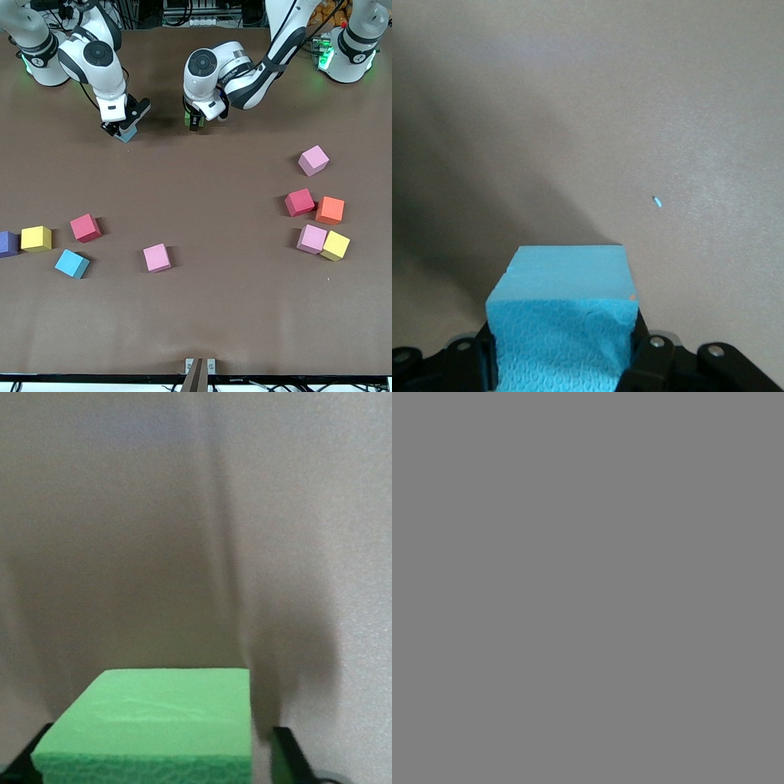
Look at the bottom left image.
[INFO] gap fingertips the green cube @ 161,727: 59 mm.
